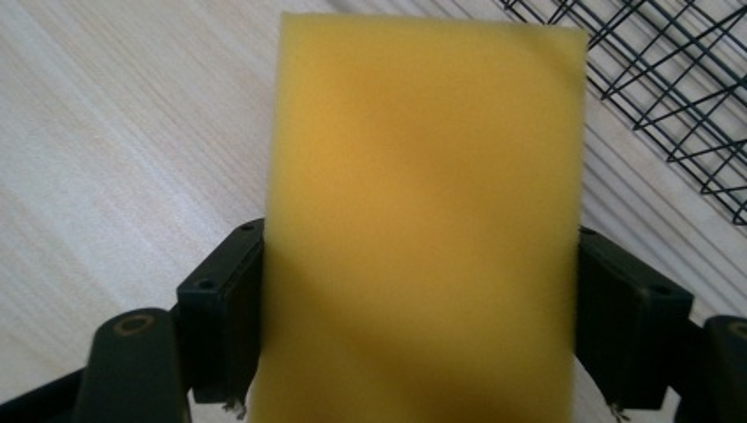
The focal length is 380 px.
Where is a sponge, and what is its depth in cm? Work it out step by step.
Location: (423, 196)
Opposite edges: (267, 217), (577, 230)
Size in pixels = sqrt((577 - 267)^2 + (230 - 217)^2) = 310 px
Actual size: about 6.7 cm
Depth = focal length * actual size / size in pixels = 380 * 6.7 / 310 = 8.2 cm
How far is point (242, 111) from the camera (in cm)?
11.9
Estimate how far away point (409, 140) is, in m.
0.08
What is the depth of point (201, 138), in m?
0.12
